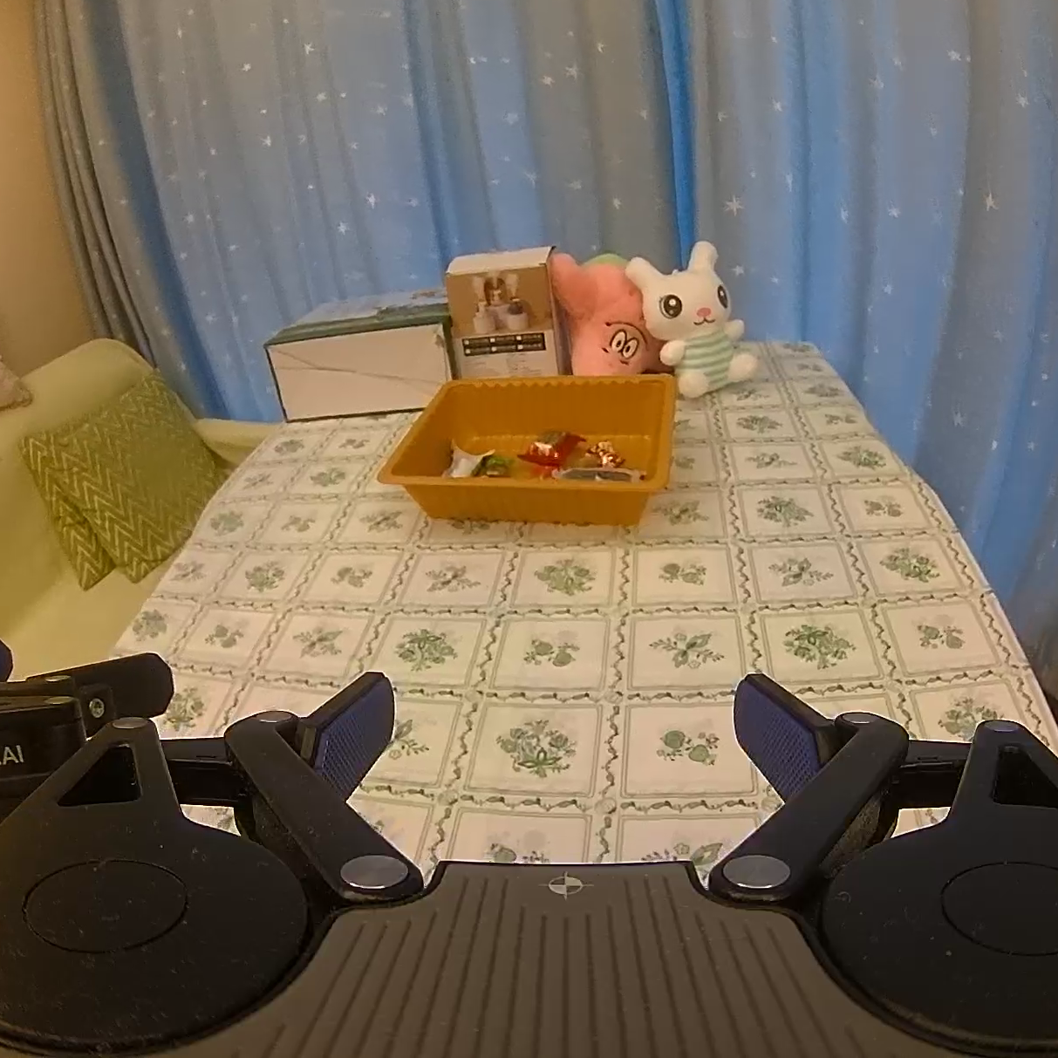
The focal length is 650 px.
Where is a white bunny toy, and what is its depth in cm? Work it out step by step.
Position in the image: (685, 303)
Edge pixels: (675, 272), (717, 388)
Apparent size = √((717 − 675)² + (388 − 272)²) = 123 px
True size ≈ 15.8 cm
Depth = focal length × true size ÷ apparent size = 650 × 15.8 ÷ 123 = 83.5 cm
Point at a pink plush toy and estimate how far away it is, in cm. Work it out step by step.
Position in the image: (602, 308)
Edge pixels: (567, 320), (641, 303)
Apparent size = √((641 − 567)² + (320 − 303)²) = 76 px
True size ≈ 10.0 cm
Depth = focal length × true size ÷ apparent size = 650 × 10.0 ÷ 76 = 85.5 cm
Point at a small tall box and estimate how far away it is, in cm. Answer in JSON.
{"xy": [505, 331], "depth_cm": 82.9}
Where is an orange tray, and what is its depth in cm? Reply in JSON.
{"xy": [495, 413], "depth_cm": 76.3}
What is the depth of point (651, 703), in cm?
44.2
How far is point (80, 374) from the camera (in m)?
1.233
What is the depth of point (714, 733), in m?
0.413
